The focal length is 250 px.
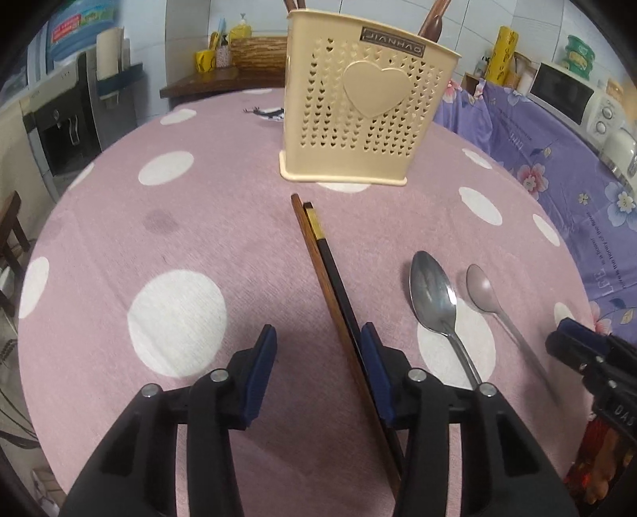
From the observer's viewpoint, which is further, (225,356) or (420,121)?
(420,121)

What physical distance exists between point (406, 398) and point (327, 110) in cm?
19.4

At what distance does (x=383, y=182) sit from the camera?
0.23 meters

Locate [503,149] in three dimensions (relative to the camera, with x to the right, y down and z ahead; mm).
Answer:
(722, -463, 669)

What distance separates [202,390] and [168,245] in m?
0.13

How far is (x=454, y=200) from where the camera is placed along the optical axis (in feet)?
0.80

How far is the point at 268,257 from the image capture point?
0.16 meters

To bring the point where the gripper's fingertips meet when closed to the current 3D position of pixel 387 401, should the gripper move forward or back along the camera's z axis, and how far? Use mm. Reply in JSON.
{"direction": "back", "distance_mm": 61}

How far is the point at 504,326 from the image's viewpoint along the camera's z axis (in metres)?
0.15

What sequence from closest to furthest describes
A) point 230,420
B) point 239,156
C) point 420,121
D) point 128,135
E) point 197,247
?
1. point 230,420
2. point 197,247
3. point 420,121
4. point 239,156
5. point 128,135

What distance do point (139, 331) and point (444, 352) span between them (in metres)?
0.19

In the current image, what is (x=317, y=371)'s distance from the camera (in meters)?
0.12

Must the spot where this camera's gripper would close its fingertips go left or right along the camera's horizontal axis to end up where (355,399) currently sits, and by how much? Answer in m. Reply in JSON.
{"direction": "right", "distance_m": 0.019}

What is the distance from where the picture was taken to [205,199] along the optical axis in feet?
0.62

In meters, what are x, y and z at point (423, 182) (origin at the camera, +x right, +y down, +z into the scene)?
(0.122, -0.099, 0.255)

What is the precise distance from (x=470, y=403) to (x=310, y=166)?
0.21 m

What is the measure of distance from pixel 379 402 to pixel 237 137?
1.017 feet

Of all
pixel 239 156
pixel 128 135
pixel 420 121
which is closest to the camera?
pixel 420 121

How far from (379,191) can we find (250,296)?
0.521 feet

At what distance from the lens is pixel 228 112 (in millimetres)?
327

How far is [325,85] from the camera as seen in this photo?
0.14 m

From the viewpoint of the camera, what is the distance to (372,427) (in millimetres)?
104

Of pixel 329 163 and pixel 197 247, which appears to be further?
pixel 329 163

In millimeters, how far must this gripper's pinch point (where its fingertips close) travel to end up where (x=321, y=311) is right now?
15

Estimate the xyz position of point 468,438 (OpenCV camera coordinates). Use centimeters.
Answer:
(4.8, 5.6, 5.3)

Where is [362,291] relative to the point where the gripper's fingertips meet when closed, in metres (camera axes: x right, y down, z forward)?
(0.028, -0.019, 0.024)

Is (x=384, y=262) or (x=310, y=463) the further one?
(x=384, y=262)
